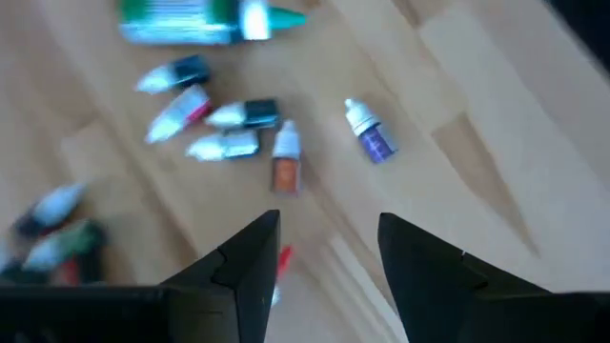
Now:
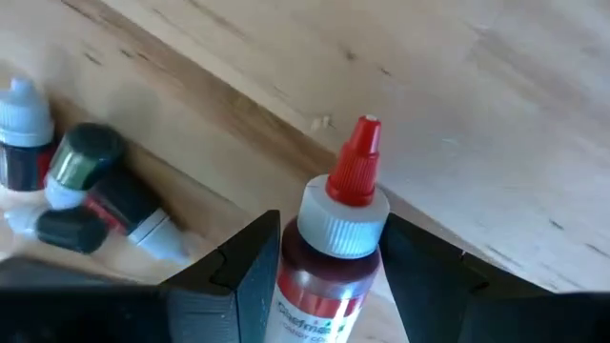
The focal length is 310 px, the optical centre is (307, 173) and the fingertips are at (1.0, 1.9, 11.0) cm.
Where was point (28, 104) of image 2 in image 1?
[73, 194]
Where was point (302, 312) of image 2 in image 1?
out of view
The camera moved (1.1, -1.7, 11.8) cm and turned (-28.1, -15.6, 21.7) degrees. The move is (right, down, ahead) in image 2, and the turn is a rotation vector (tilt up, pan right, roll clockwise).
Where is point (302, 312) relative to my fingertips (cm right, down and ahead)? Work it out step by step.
Match in image 1: out of view, so can't triangulate
Estimated depth: about 9.5 cm
Right of the camera = (x - centre x) * depth / focal length = (302 - 307) * 9.5 / 310 = -0.2 cm
Down from the camera = (y - centre y) * depth / focal length = (312 - 173) * 9.5 / 310 = 4.3 cm
From the fingertips = (right, down, depth) - fingertips = (-0.2, 4.3, 9.5) - (1.0, 1.9, 11.0) = (-1.2, 2.4, -1.5) cm
If I closed now, would that point be between the fingertips? maybe
